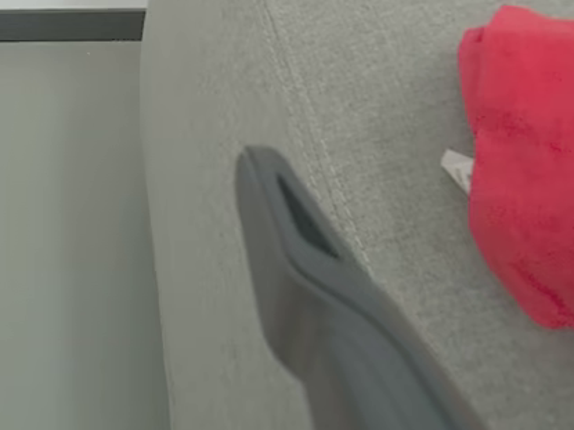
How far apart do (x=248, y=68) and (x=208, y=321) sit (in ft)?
0.357

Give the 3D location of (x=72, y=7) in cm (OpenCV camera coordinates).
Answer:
(-22.7, -22.9, 71.4)

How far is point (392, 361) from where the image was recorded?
3.10 inches

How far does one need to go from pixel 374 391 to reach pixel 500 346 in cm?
13.9

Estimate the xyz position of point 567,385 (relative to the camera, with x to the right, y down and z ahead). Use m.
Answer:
(0.066, 0.041, 0.201)

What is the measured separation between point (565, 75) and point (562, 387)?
0.078 metres

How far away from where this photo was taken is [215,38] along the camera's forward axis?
12.83 inches

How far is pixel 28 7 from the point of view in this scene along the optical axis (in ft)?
2.287

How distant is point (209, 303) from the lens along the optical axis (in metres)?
0.293

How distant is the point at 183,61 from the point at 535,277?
0.710 feet

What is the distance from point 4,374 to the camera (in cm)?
50.2

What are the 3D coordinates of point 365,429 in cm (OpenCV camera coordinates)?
(0.7, 2.1, 7.5)

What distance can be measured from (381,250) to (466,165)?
1.45 inches

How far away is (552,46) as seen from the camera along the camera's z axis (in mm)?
200

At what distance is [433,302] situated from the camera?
0.713ft

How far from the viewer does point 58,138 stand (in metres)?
0.660

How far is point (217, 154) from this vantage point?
0.985ft
